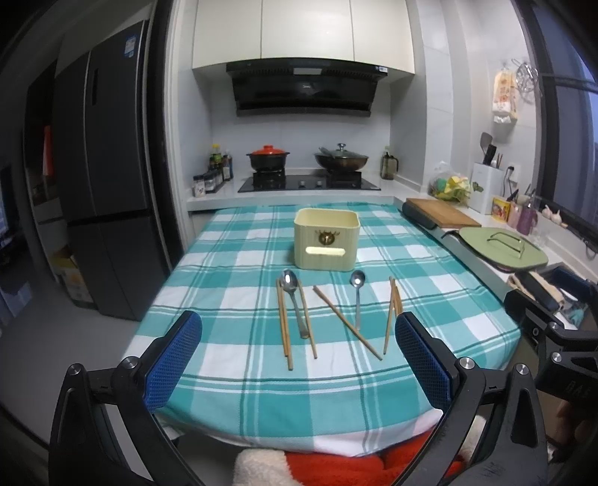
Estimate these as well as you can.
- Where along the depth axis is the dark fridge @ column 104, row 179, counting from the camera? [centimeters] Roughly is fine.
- around 86 centimeters
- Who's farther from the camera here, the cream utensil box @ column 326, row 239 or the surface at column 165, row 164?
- the surface at column 165, row 164
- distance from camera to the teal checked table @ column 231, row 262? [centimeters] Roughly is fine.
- around 63 centimeters
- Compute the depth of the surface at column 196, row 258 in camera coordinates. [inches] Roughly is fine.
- around 25 inches
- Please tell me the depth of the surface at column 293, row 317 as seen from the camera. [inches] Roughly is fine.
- around 17 inches
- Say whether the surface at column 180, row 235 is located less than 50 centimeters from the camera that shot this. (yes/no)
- no
